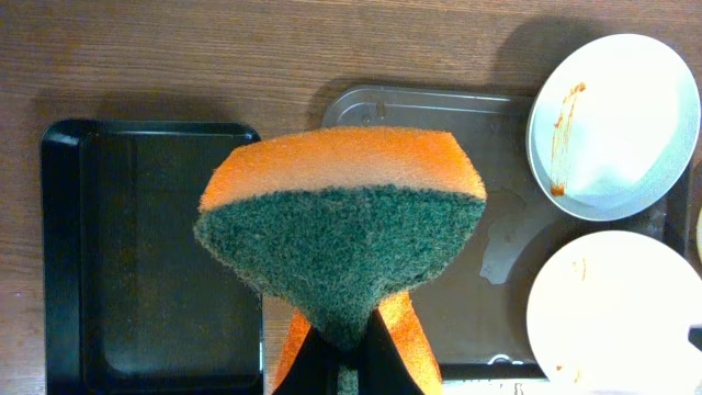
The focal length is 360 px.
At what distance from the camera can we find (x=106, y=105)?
34.4 centimetres

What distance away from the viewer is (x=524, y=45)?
0.385 m

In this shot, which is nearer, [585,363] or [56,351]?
[56,351]

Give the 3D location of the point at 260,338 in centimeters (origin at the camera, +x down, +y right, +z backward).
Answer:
(14.4, -9.4, -36.5)

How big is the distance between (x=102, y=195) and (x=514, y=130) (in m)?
0.428

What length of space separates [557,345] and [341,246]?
41.6 centimetres

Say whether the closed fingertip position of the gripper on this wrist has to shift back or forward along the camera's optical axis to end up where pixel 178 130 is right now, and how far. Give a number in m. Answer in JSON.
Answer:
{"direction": "forward", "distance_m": 0.247}

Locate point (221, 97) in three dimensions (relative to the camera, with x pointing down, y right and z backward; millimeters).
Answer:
(-101, -131, -354)

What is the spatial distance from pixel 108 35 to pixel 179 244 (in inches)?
8.42

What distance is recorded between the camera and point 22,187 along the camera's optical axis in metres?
0.337

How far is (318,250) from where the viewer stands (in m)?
0.067

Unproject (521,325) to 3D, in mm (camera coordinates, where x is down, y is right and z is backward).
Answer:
(142, 189, -394)

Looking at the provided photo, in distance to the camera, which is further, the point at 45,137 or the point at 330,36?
the point at 330,36

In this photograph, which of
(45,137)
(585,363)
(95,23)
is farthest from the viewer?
(585,363)

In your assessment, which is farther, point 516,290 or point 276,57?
point 516,290

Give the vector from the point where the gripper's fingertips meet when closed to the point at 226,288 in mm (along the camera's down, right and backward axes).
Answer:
(57, -126, -264)

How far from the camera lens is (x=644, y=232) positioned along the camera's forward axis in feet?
1.330

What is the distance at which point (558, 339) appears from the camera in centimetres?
38.4

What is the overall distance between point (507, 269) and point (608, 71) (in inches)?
9.09

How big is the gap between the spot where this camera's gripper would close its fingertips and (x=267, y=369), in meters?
0.318

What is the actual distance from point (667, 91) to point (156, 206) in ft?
1.763

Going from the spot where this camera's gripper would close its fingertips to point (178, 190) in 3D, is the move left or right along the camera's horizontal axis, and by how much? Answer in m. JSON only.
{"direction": "left", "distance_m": 0.171}

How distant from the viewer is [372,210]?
0.206 ft

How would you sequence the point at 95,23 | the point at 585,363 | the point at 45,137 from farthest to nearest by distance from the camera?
1. the point at 585,363
2. the point at 95,23
3. the point at 45,137

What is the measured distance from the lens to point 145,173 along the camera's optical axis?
1.138 feet

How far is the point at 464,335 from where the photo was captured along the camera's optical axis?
387 millimetres

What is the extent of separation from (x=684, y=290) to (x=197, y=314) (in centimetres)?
52.4
